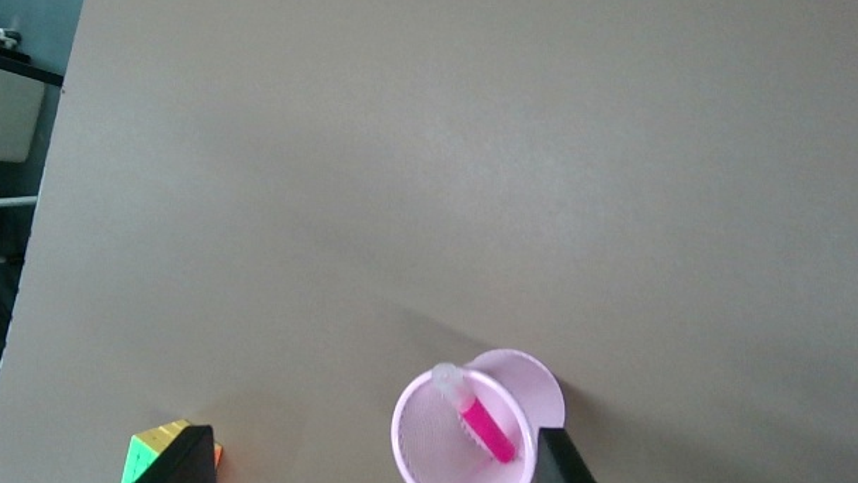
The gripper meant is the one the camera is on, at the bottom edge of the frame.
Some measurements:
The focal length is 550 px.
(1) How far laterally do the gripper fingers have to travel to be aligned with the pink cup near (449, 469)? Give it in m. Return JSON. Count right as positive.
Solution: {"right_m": 0.036}
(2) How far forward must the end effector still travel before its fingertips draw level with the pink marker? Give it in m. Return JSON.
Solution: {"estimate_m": 0.144}
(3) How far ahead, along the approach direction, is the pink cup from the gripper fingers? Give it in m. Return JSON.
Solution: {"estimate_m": 0.193}
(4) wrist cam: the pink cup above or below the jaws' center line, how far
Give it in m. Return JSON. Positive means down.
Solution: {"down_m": 0.100}
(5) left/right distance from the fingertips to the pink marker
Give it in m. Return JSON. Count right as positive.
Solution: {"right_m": 0.032}
